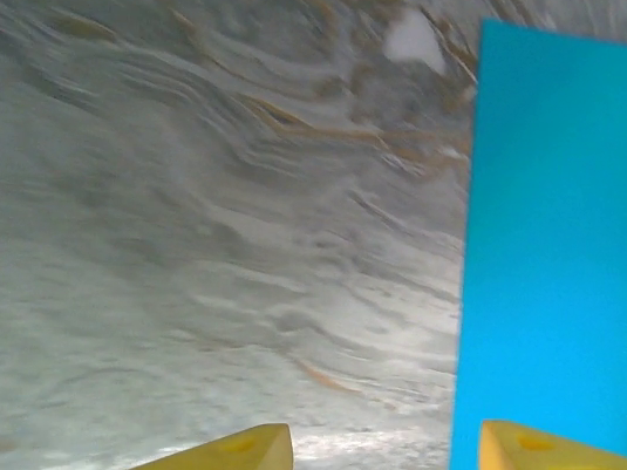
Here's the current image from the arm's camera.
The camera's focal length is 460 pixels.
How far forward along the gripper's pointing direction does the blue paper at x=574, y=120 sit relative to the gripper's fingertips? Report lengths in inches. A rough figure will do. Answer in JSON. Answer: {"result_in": 5}
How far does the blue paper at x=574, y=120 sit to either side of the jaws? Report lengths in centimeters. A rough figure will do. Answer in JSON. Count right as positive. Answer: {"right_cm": 7}
